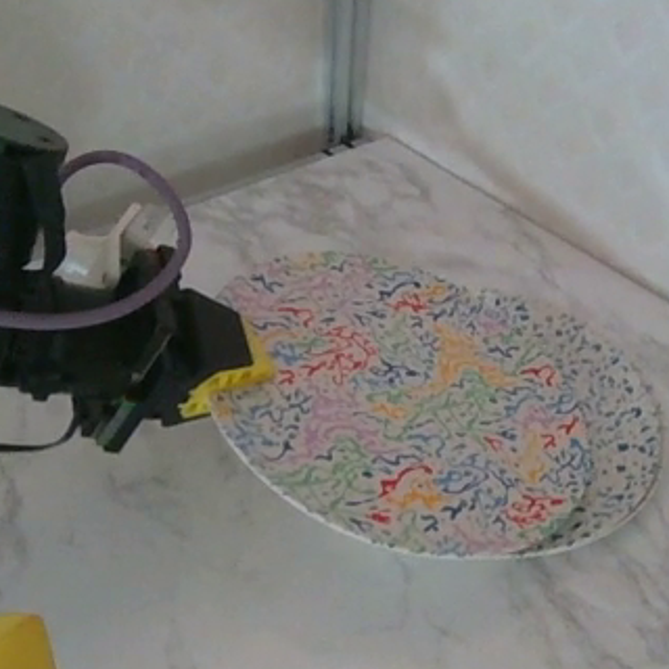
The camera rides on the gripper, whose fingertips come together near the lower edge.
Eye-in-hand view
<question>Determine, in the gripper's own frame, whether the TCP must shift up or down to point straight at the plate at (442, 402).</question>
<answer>down</answer>
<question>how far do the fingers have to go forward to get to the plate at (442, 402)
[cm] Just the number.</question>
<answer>39.1</answer>
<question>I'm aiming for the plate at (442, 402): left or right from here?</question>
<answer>right</answer>
